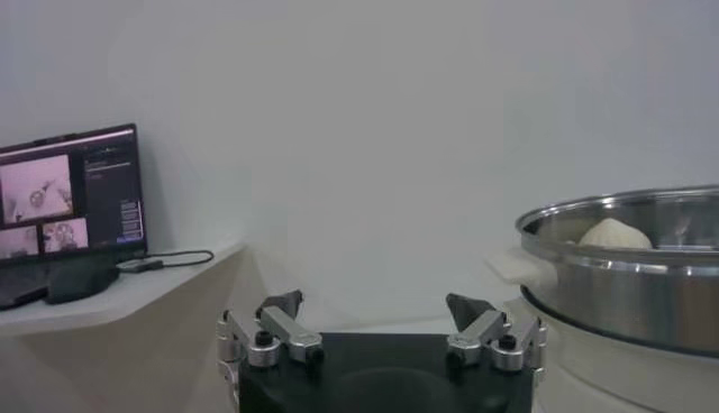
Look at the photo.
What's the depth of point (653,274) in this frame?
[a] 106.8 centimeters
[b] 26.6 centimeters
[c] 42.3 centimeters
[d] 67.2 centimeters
[b] 26.6 centimeters
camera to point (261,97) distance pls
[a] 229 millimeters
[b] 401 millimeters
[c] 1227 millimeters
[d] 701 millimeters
[d] 701 millimeters
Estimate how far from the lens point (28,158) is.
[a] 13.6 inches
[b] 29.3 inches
[b] 29.3 inches
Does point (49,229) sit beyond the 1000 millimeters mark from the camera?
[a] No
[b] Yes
[a] No
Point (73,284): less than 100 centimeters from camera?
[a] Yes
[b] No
[a] Yes
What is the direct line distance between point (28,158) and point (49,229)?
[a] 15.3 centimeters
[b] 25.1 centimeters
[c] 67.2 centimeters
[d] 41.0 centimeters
[a] 15.3 centimeters
